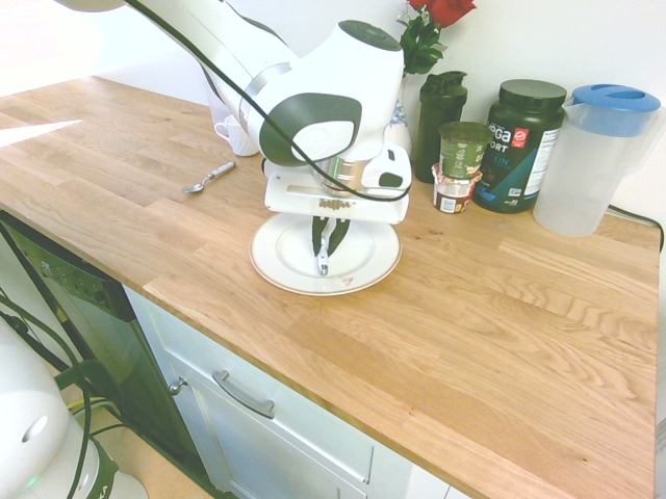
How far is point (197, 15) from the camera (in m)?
0.379
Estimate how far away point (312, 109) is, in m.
0.377
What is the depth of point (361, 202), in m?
0.557
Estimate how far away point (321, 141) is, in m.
0.405
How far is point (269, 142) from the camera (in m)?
0.391
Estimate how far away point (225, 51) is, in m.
0.421
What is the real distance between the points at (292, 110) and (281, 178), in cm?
16.2
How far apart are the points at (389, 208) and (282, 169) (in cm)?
15.5
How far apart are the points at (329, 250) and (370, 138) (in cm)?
22.5
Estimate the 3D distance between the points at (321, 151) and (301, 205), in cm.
15.7
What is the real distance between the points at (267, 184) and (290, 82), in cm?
18.1
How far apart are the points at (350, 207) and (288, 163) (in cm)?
16.8
